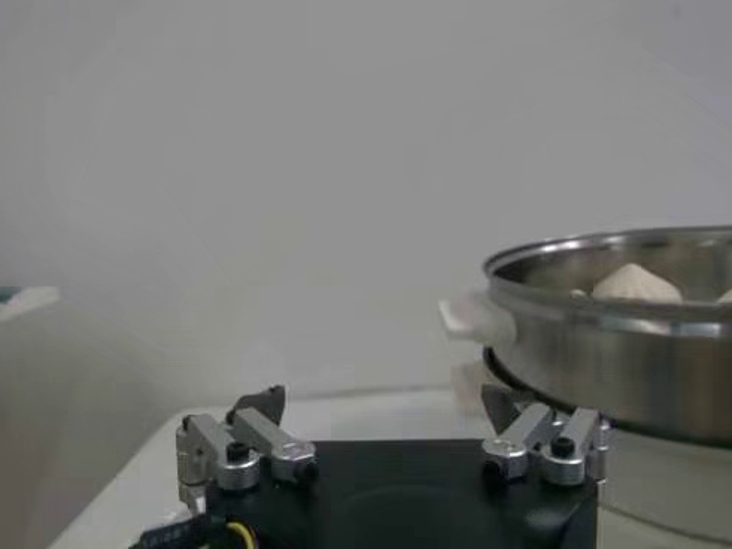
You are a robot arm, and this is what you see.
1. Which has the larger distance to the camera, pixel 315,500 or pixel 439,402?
Given pixel 315,500 and pixel 439,402, the farther one from the lens is pixel 439,402.
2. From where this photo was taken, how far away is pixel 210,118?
The camera sees pixel 210,118 at a depth of 0.648 m.
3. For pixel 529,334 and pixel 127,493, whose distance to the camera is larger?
Checking pixel 529,334 against pixel 127,493, the farther from the camera turns out to be pixel 127,493.
